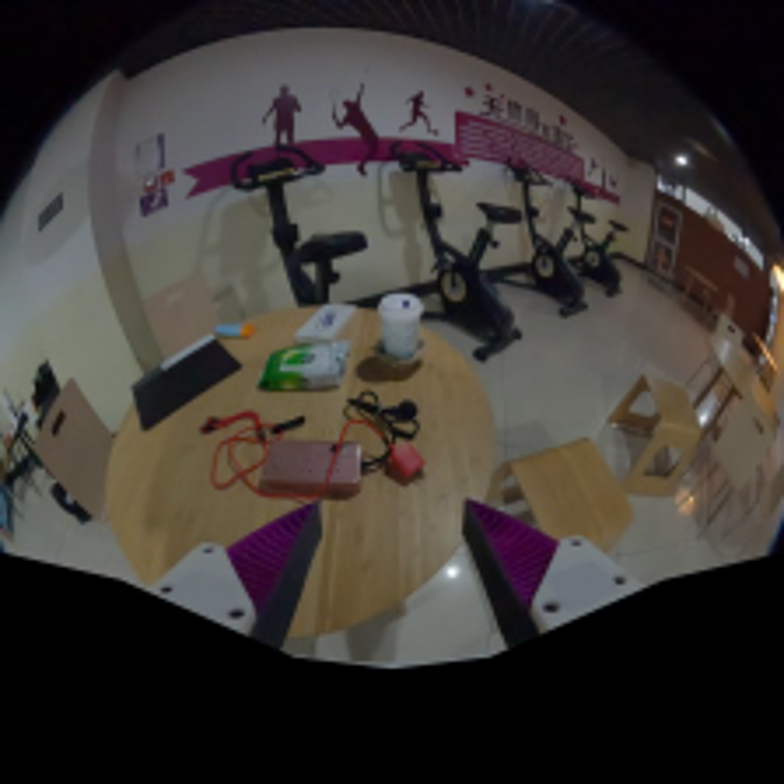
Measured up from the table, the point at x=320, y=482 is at one inch.
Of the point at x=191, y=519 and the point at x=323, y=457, the point at x=323, y=457 is higher.
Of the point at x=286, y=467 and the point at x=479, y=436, the point at x=479, y=436 is lower.
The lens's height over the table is seventeen inches.
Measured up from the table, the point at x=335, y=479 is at one inch.
